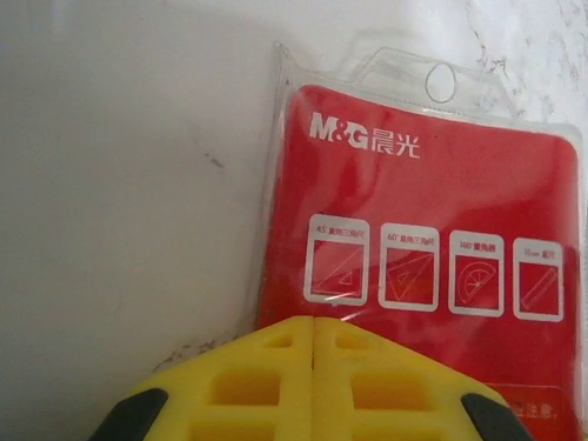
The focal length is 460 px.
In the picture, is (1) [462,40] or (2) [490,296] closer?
(2) [490,296]

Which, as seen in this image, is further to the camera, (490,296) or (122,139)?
(490,296)

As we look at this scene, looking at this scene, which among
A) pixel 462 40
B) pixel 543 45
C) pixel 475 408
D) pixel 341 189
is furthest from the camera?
pixel 543 45

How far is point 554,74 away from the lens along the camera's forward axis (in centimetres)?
25.1

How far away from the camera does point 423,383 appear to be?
68 millimetres

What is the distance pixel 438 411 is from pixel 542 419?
63mm

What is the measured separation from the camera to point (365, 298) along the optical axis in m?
0.100

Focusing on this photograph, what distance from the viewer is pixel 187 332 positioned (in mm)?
85

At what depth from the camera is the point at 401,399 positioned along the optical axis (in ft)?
0.242

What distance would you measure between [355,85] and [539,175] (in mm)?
52

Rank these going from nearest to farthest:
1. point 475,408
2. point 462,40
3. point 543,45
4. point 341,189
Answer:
point 475,408, point 341,189, point 462,40, point 543,45

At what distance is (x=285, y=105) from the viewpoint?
9.7cm

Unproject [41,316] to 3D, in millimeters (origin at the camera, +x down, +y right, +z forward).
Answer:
(14, -36, 66)

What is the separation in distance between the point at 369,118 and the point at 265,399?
0.064m

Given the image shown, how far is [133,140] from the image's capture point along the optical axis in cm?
7.3

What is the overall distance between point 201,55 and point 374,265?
0.056m

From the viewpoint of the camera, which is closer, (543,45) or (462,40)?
(462,40)

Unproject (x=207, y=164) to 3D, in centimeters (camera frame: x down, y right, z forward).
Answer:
(-1.0, -1.6, 8.4)

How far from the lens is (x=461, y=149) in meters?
0.111

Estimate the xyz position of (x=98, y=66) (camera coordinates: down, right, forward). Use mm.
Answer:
(-23, -29, 68)

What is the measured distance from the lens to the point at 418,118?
0.362ft

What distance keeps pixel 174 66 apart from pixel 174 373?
50 mm

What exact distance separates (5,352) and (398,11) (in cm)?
12.1
